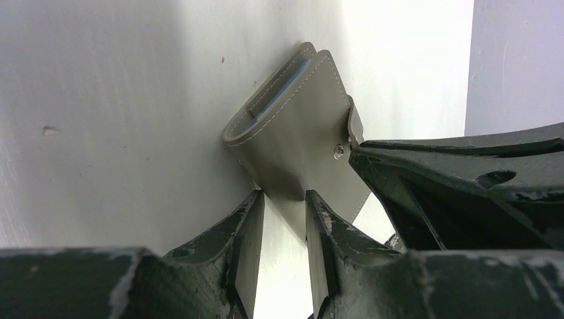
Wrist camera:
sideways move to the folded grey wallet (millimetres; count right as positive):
+9
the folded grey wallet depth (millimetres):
142
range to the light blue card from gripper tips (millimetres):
54
